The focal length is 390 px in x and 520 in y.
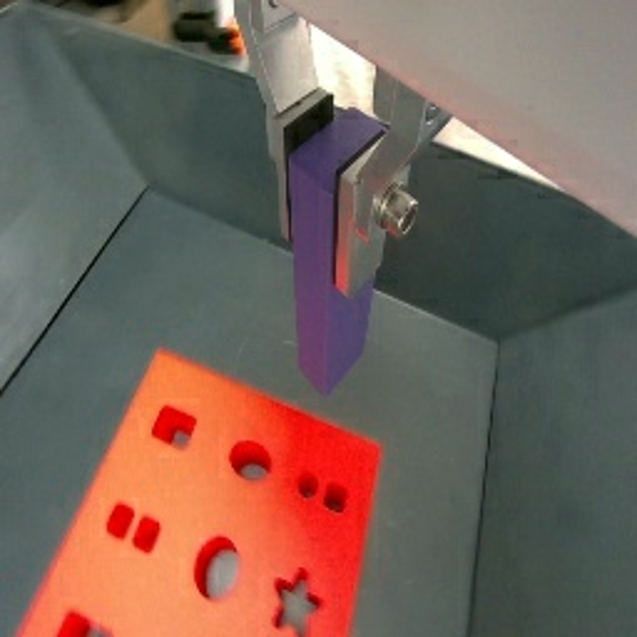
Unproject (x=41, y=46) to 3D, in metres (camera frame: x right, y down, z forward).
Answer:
(-0.318, -0.241, 0.453)

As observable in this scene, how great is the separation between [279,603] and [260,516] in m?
0.052

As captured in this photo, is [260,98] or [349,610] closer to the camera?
[349,610]

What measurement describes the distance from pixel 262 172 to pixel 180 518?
0.986 feet

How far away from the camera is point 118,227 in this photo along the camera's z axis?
515 mm

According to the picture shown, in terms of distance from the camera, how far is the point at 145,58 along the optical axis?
0.435m

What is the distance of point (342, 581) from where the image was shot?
0.997ft

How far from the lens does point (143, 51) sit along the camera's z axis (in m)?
0.430

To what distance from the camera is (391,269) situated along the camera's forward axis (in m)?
0.467

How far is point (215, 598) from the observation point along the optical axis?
0.329m

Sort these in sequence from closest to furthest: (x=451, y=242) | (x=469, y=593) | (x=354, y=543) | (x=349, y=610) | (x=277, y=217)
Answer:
(x=349, y=610) → (x=354, y=543) → (x=469, y=593) → (x=451, y=242) → (x=277, y=217)

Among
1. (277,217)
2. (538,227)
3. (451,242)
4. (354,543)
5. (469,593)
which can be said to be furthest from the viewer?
(277,217)

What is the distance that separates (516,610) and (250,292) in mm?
357

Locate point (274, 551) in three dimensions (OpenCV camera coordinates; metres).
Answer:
(-0.029, 0.141, 0.311)

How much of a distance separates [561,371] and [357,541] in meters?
0.241

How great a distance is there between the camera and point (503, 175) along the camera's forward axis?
0.365 metres

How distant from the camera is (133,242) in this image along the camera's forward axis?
50.5cm

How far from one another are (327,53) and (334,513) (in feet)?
1.256

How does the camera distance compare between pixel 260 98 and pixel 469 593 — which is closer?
pixel 469 593

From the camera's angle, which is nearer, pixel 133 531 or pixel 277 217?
pixel 133 531

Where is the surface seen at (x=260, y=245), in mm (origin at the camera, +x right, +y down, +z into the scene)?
(-68, -73, 513)

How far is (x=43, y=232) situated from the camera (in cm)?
44.8

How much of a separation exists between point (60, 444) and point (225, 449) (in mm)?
184
